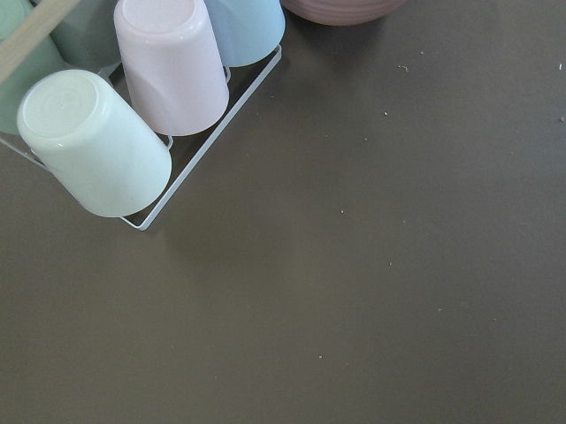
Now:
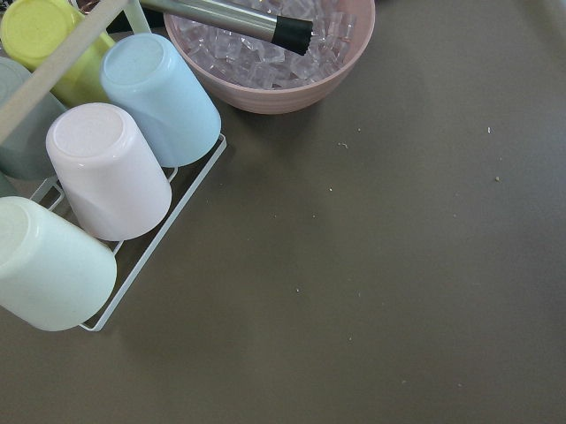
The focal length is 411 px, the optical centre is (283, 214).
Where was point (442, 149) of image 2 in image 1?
[508, 82]
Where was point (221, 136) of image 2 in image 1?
[277, 46]
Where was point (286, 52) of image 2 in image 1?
out of view
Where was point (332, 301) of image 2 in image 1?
[375, 226]
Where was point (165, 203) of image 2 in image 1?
[222, 104]
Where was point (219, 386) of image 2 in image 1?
[257, 294]
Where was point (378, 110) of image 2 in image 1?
[444, 34]
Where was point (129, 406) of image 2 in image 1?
[170, 303]
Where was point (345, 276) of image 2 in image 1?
[391, 203]
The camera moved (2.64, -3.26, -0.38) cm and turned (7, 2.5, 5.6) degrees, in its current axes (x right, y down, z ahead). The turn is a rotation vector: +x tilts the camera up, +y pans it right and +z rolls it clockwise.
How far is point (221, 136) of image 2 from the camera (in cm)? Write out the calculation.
Match in image 1: (277, 46)
Lens distortion: small
With the camera's turn undone = (277, 46) rotated by (-7, -2.5, -5.6) degrees = (246, 104)
Parallax in y = 104 − 136 = -32 px
Pixels from centre = 104 − 214 = -110 px
Depth = (focal length × move down − pixels from centre × move ahead) ÷ parallax = (411 × (-3.26) − (-110) × (-0.38)) ÷ (-32) = (-1339.86 − 41.8) ÷ (-32) = -1381.66 ÷ (-32) = 43.2 cm
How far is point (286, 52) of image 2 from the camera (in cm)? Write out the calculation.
Match in image 1: out of view, so can't triangulate
Depth ≈ 41.5 cm
